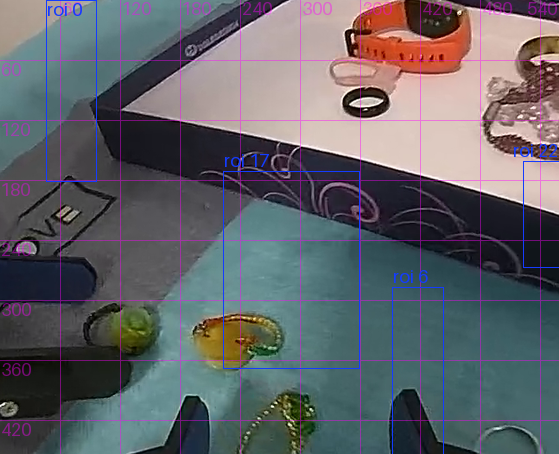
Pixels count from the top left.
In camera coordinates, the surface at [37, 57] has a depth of 16.8 inches.
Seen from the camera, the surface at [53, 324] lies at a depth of 7.2 inches.
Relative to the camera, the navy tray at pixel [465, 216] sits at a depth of 5.9 inches.
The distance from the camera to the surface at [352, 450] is 5.0 inches.
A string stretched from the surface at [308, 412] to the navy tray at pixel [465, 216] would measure 2.9 inches.
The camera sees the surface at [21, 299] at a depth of 6.8 inches.
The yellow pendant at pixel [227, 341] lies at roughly 5.9 inches from the camera.
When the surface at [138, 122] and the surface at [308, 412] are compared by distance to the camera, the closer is the surface at [308, 412].
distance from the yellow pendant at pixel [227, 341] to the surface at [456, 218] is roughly 3.0 inches
